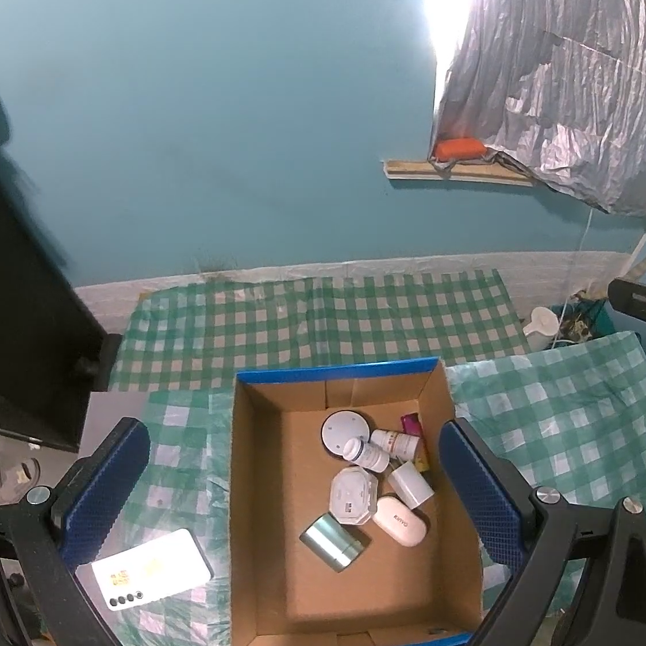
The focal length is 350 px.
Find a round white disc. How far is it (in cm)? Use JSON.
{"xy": [346, 429], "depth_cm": 40.0}
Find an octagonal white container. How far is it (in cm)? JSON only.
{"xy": [353, 497], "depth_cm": 34.6}
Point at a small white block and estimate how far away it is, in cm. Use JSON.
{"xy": [411, 484], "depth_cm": 33.4}
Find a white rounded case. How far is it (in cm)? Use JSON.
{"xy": [401, 521], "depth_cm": 32.7}
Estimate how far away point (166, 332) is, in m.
0.977
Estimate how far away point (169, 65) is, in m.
0.535
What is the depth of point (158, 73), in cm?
54.6
